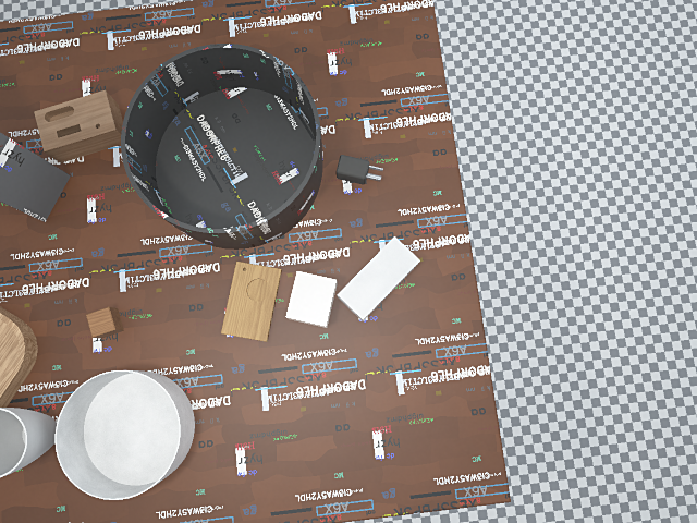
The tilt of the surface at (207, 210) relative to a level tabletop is 0°.
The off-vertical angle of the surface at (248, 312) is 90°.
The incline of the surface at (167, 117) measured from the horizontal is 86°.
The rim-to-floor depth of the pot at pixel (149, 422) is 58 millimeters.
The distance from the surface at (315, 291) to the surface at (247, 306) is 83 millimeters.
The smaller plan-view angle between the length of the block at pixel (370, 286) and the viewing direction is 47°.
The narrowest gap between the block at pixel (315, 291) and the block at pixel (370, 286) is 4 millimeters.
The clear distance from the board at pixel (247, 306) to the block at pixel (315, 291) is 19 millimeters.
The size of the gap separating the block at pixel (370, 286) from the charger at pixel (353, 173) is 69 millimeters.
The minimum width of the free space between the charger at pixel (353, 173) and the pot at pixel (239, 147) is 16 millimeters.
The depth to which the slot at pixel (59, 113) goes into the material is 12 millimeters.
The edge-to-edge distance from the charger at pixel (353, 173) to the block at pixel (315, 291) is 121 millimeters.
